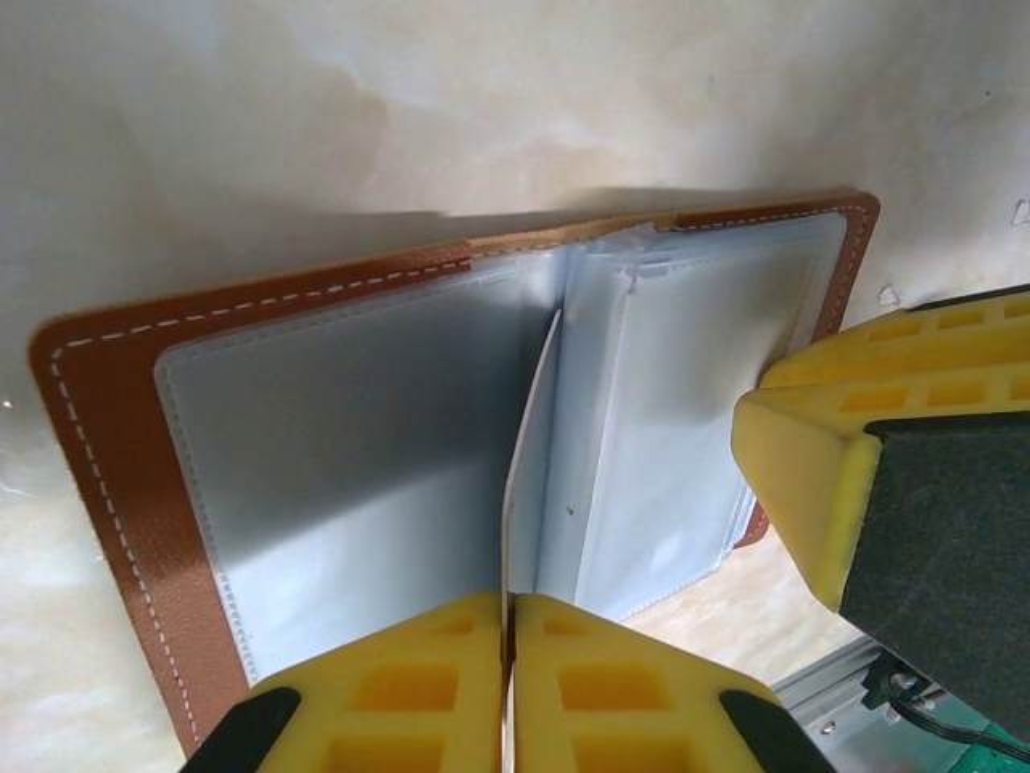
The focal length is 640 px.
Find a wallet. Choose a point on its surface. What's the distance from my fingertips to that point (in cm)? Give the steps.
Where the fingertips would meet: at (509, 623), depth ≈ 9.4 cm
Wallet: at (319, 454), depth ≈ 10.6 cm
Ahead = object depth - fingertip depth = 10.6 - 9.4 = 1.2 cm
Right of the fingertips ≈ -3.2 cm
Down from the fingertips ≈ -2.4 cm
Distance = √(ahead² + right² + down²) = √(1.2² + (-3.2)² + (-2.4)²) = 4.2 cm
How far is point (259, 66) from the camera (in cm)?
7.6
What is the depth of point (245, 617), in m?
0.116
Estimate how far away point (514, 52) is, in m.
0.089
